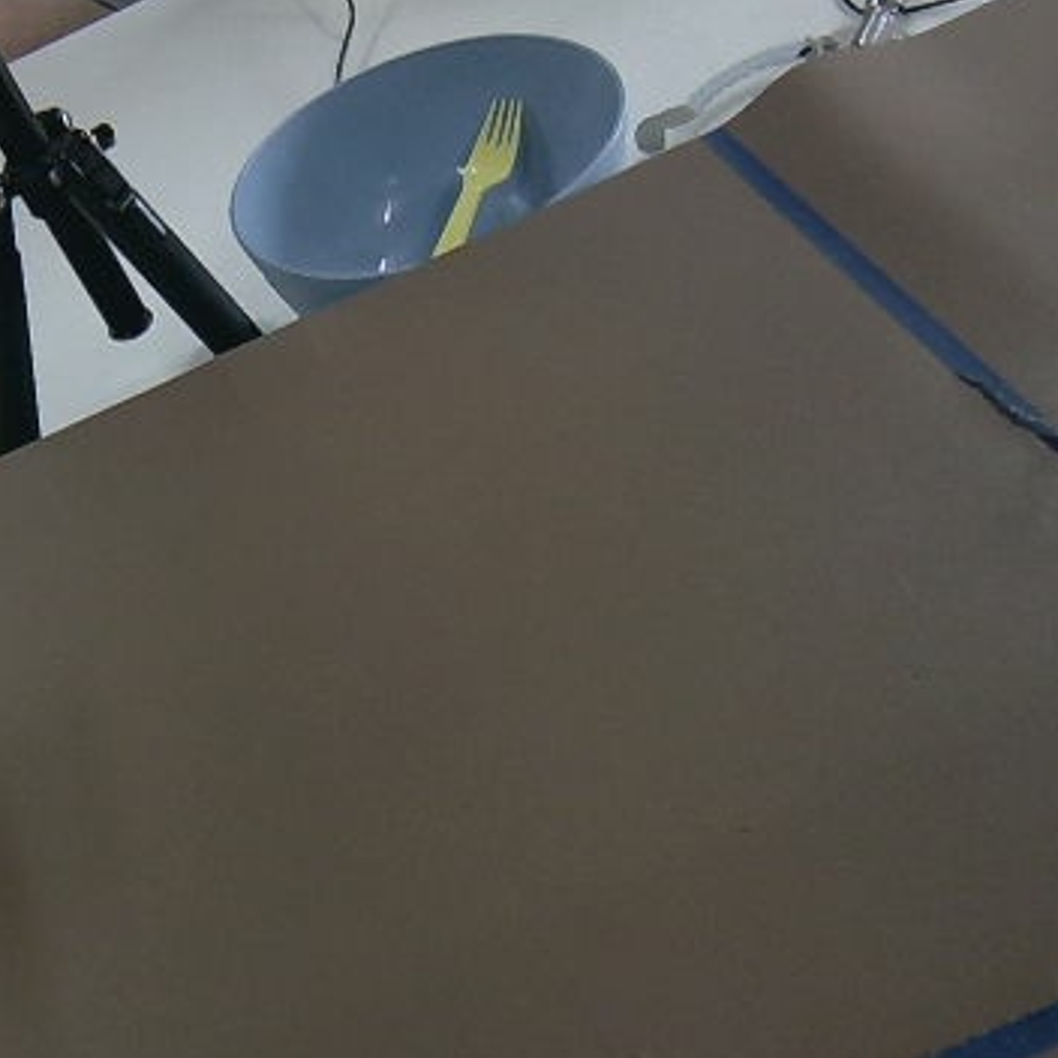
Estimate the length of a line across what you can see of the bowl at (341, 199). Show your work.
Physical span ≈ 19.3 cm
Opposite edges: (238, 238), (612, 67)
Span in pixels = √((612 - 238)² + (238 - 67)²) = 411 px
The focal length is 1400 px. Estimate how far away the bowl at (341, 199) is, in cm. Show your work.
Distance from the camera = focal length · physical span / span in pixels = 1400 · 19.3 / 411 = 65.7 cm
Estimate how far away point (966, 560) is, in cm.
41.1
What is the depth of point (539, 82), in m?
0.699
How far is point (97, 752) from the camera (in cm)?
47.6
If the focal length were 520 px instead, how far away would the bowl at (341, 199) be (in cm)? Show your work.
Distance from the camera = focal length · physical span / span in pixels = 520 · 19.3 / 411 = 24.4 cm
